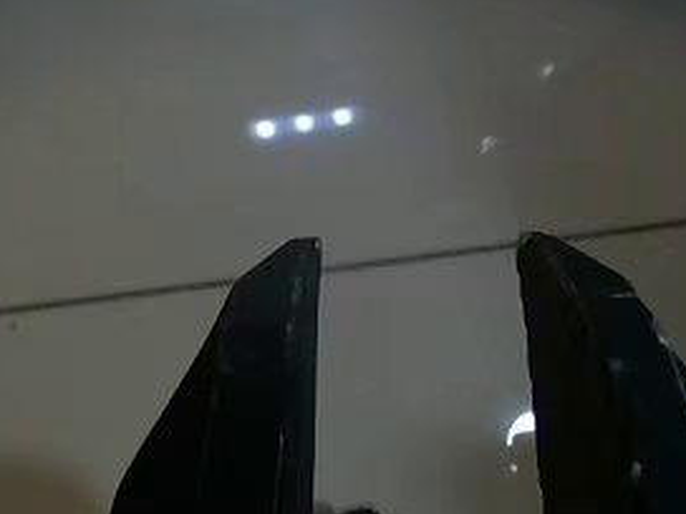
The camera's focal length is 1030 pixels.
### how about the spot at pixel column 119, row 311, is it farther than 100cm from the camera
No

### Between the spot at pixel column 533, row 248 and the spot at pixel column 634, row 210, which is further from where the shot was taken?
The spot at pixel column 634, row 210

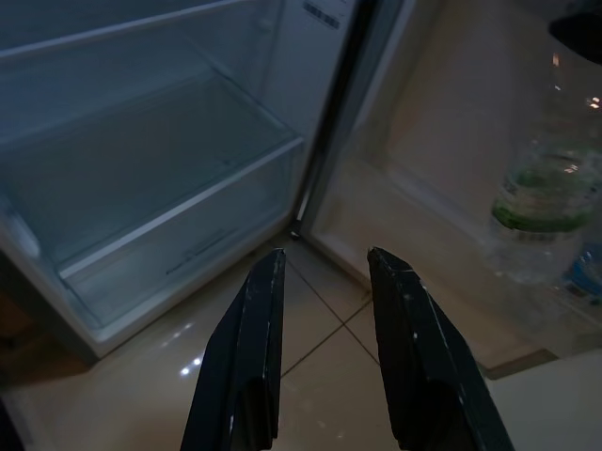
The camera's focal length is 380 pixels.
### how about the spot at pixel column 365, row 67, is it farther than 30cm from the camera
Yes

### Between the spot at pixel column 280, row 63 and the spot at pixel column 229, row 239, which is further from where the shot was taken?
The spot at pixel column 229, row 239

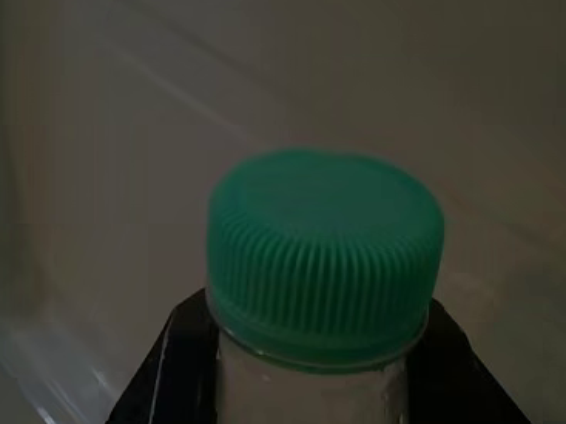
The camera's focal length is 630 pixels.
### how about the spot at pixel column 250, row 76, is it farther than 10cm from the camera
Yes

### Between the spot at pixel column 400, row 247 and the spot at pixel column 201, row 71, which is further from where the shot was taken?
The spot at pixel column 201, row 71

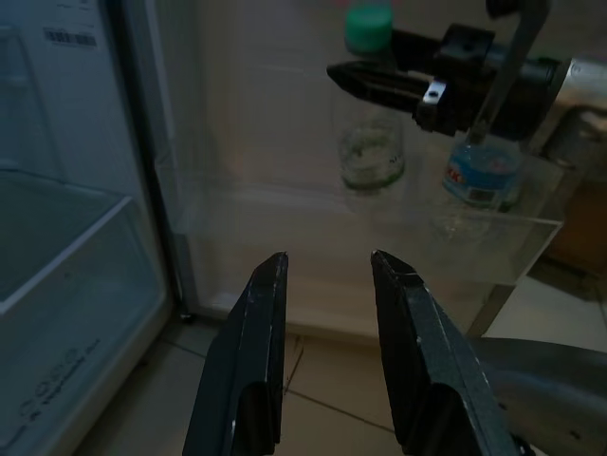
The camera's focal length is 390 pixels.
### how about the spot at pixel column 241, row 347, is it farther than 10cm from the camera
No

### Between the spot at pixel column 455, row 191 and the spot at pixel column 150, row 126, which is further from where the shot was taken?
The spot at pixel column 150, row 126

